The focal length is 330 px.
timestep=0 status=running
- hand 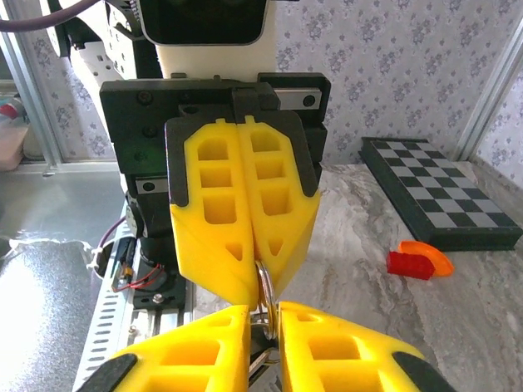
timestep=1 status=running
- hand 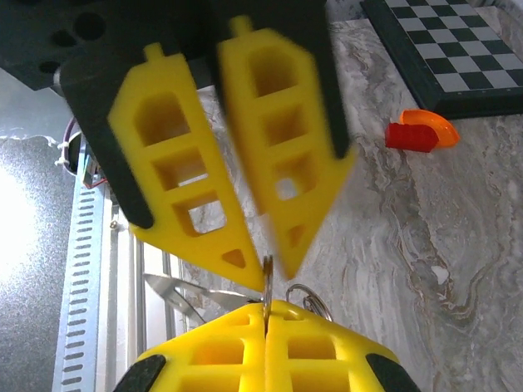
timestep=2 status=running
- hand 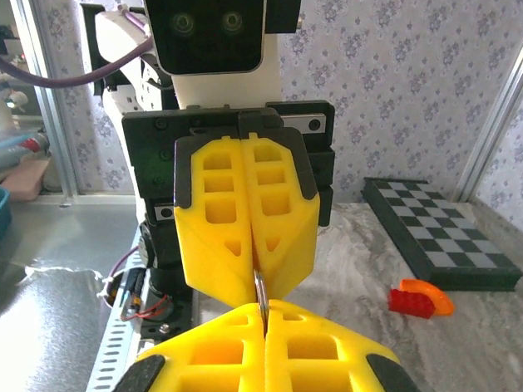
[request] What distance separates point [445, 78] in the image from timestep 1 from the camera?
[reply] Approx. 19.5 in.
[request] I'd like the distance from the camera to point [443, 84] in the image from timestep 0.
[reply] Approx. 30.2 in.
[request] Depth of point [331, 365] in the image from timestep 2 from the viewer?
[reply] Approx. 2.4 in.
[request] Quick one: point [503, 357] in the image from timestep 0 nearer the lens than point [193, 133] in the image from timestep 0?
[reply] No.
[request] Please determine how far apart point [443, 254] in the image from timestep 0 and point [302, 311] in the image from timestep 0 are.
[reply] Approx. 21.0 in.
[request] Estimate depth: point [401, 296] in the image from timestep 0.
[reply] Approx. 19.0 in.
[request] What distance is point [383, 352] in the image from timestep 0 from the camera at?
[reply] Approx. 2.5 in.
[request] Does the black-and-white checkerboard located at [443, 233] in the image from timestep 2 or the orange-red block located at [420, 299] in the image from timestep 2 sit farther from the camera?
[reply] The black-and-white checkerboard.
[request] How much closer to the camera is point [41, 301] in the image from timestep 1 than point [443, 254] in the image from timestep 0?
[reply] 7.1 in.
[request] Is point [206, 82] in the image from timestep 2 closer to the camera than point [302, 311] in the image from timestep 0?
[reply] No.
